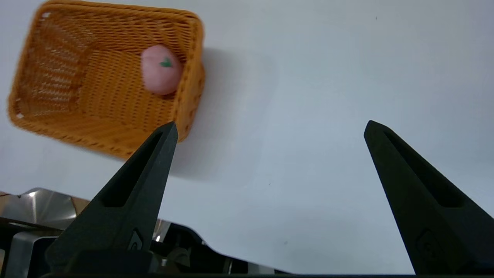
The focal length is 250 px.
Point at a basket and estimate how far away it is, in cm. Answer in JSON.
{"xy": [81, 101], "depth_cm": 38.4}
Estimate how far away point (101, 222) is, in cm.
7.1
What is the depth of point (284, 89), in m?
0.346
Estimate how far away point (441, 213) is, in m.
0.074
